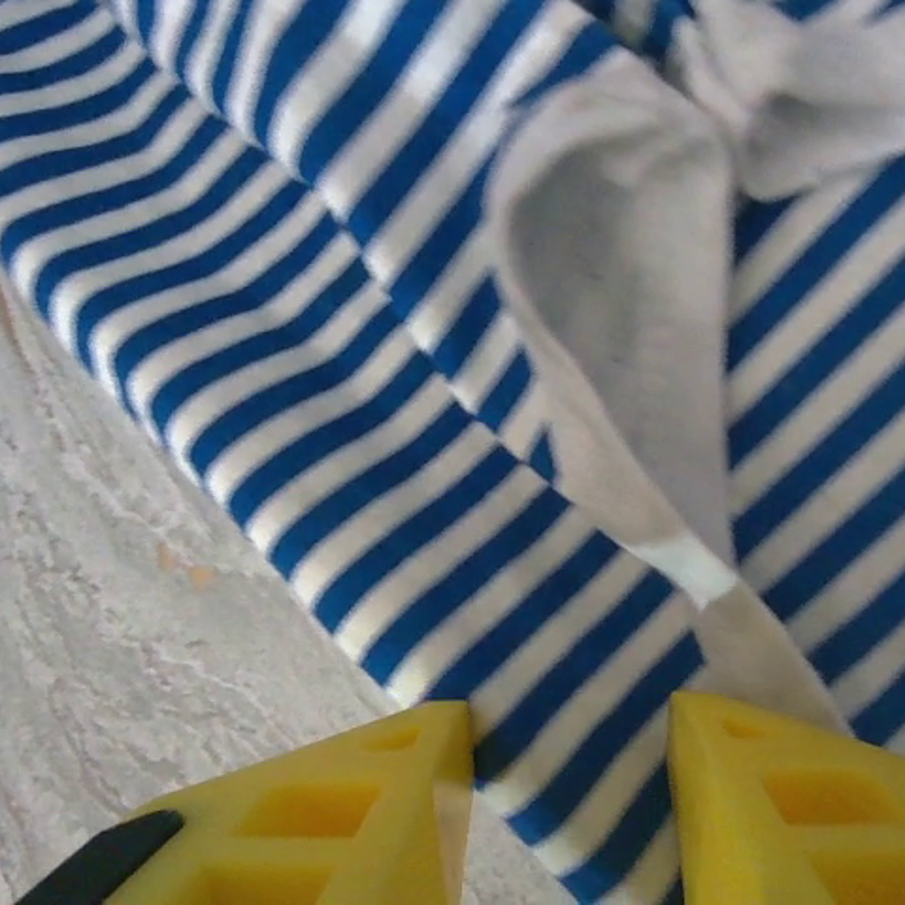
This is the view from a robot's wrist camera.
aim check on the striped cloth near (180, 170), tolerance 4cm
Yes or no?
no
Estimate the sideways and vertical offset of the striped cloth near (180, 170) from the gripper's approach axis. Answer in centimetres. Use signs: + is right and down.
[-6.5, -6.3]
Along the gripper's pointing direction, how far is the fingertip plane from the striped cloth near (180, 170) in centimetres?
6.1
